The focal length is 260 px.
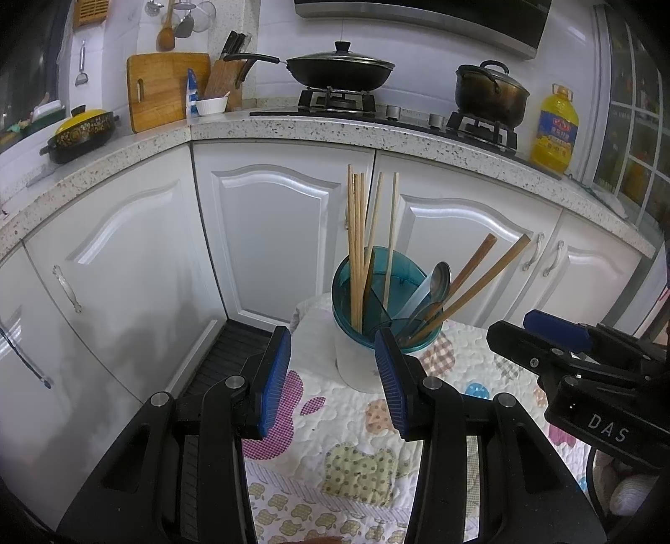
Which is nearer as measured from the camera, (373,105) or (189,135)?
(189,135)

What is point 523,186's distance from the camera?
0.375 meters

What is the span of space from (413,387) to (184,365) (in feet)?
2.678

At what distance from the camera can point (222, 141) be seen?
0.499 metres

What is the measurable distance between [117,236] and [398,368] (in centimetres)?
55.0

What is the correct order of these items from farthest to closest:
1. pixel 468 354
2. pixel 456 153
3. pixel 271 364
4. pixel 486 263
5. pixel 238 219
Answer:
pixel 238 219
pixel 486 263
pixel 456 153
pixel 468 354
pixel 271 364

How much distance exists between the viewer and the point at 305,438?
0.246 meters

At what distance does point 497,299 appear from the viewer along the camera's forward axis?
57.4cm

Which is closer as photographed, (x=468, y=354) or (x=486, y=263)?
(x=468, y=354)

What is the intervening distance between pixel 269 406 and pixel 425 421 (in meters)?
0.049

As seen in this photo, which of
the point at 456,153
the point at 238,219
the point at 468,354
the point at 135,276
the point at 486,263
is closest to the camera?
the point at 468,354

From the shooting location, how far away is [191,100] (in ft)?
2.109

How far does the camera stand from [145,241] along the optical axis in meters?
0.464

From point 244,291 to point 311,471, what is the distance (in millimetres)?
667

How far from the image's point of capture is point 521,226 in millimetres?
445

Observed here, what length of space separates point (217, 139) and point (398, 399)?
0.617 meters

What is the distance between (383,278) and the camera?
11.87 inches

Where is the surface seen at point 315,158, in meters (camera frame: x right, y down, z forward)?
(-0.031, -0.232, 0.484)

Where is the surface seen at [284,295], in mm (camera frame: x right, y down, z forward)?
(-140, 64, 761)

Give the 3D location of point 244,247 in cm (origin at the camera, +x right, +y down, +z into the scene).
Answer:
(-24.0, -7.4, 68.4)

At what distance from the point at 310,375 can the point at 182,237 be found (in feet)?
1.676

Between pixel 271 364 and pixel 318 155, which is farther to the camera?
pixel 318 155

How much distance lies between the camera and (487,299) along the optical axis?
1.917 ft
